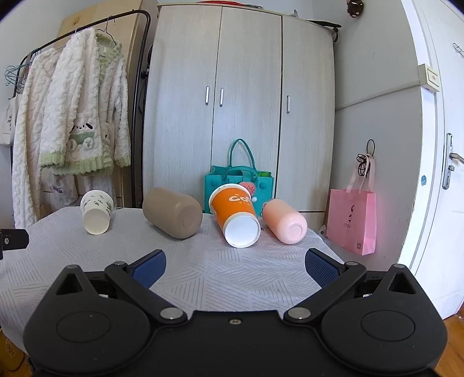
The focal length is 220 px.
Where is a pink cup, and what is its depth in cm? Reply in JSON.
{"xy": [289, 225], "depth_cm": 35.1}
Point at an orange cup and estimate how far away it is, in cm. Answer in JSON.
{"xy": [231, 204], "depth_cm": 36.8}
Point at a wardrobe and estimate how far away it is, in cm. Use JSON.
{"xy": [252, 75], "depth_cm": 97.1}
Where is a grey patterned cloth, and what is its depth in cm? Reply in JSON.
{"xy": [206, 275], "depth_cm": 25.8}
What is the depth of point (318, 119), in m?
1.078
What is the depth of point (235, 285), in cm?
24.5
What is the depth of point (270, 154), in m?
1.086
